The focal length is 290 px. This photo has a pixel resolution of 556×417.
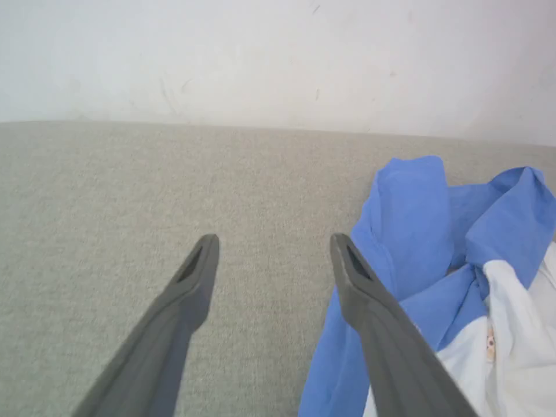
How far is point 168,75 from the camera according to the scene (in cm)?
47.1

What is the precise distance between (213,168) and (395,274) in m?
0.215

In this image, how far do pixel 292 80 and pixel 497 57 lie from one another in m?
0.370

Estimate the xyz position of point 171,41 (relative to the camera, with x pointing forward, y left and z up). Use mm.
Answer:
(430, 164, 256)

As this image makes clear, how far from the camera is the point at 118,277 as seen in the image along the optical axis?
0.226 meters

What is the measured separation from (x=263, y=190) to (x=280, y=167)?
0.047 metres

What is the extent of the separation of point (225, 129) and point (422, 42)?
1.179ft

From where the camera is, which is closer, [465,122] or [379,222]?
[379,222]

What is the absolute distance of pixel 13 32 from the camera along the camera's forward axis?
401 mm

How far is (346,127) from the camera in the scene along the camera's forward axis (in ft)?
1.878

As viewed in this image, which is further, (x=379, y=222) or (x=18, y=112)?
(x=18, y=112)

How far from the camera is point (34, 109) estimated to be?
1.645ft

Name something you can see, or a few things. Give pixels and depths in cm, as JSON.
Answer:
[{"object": "garment", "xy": [438, 260], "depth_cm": 23.7}]

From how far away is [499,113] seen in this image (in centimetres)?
57.3

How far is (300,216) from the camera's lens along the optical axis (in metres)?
0.279

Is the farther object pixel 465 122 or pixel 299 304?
pixel 465 122

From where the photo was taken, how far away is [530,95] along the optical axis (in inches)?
21.40

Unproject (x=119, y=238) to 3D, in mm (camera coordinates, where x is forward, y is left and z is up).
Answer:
(249, 137, -26)
